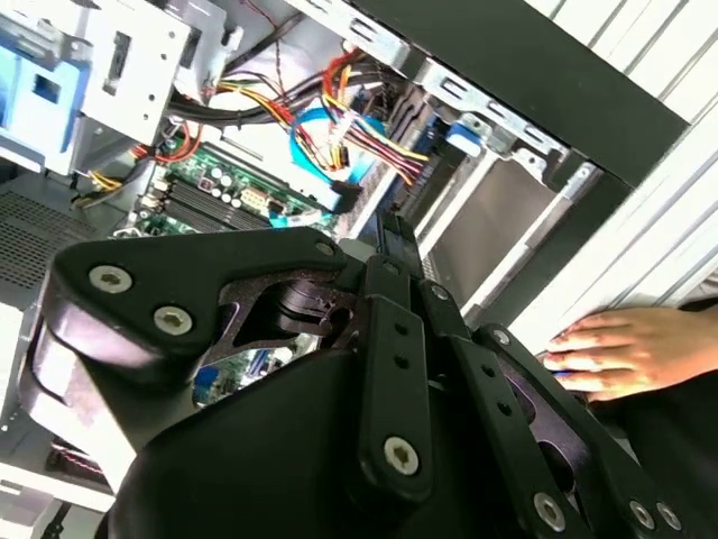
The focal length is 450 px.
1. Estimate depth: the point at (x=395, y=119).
Around 0.305 m.
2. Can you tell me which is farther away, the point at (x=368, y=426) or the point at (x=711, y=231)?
My answer is the point at (x=711, y=231).
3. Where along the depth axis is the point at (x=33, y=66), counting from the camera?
I'd estimate 0.193 m.
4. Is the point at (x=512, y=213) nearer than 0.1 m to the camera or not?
No
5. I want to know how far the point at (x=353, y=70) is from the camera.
Maybe 0.286 m.
